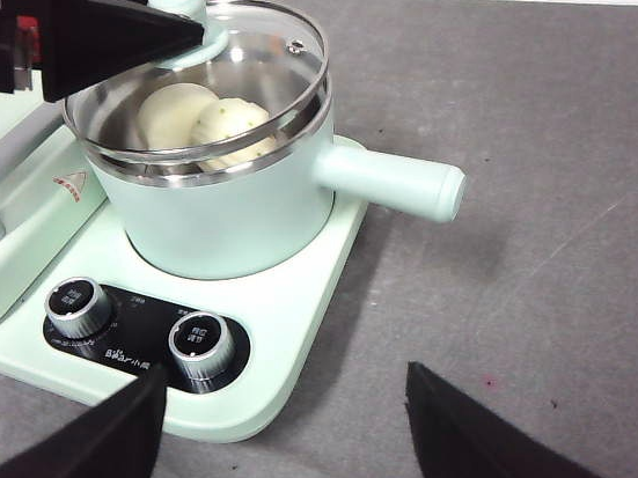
**gap between jaw tips and the knob seen at (78, 304)?
[a] 22.0 cm
[b] 5.0 cm
[c] 10.5 cm
[d] 46.1 cm**
a

